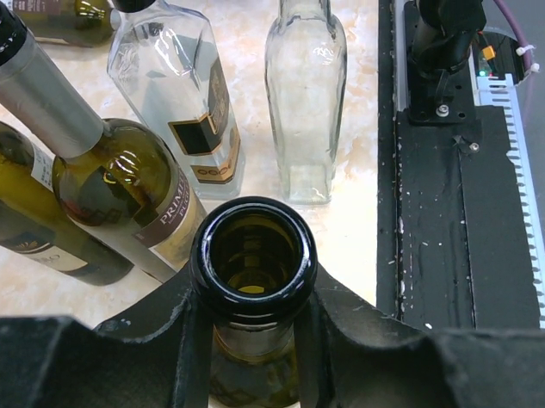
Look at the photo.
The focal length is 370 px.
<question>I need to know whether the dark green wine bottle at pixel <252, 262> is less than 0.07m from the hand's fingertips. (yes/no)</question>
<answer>yes</answer>
